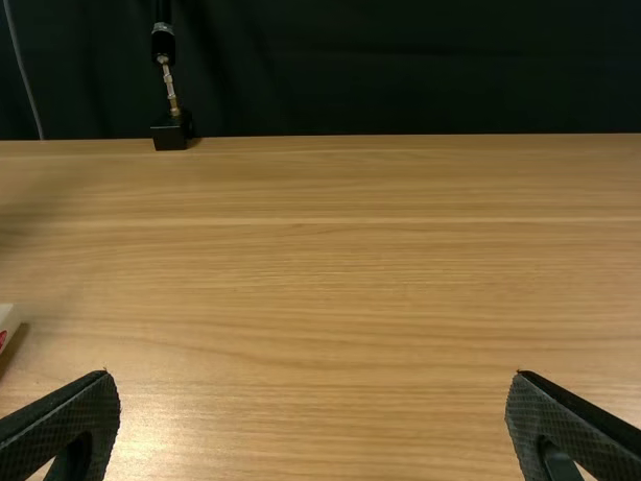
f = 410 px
1. I need to know: is the surface at (82, 111) over 2 m from the camera? (yes/no)
No
2. As seen in the photo, which lies farther from the camera: the surface at (89, 281) or the dark curtain near (401, 62)? Answer in a sentence.
Of the pair the surface at (89, 281) and the dark curtain near (401, 62), the one farther out is the dark curtain near (401, 62).
3. I want the one farther from the camera, the surface at (290, 295) or the surface at (7, 124). Answer in a sentence.
Checking the surface at (290, 295) against the surface at (7, 124), the farther from the camera turns out to be the surface at (7, 124).
4. Guess how far the surface at (241, 176) is from the lens. Answer in a sentence.
In camera coordinates, the surface at (241, 176) has a depth of 0.502 m.
